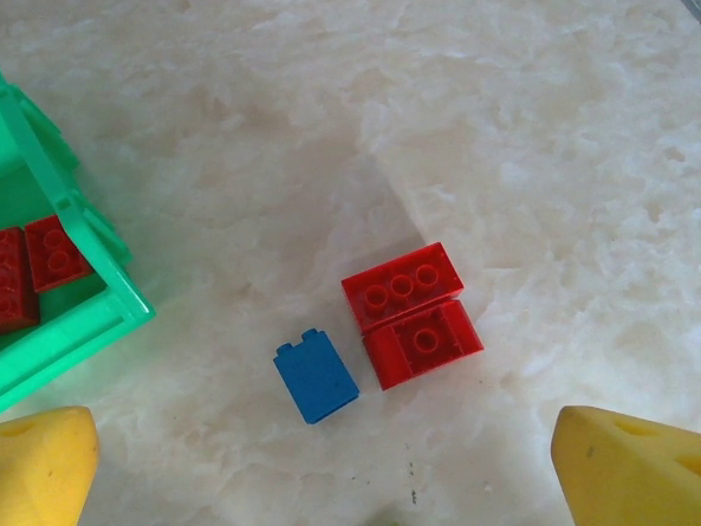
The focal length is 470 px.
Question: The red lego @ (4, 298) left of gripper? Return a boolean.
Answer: true

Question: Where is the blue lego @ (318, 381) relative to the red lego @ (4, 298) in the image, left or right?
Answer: right

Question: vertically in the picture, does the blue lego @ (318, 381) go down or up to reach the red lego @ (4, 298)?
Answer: up

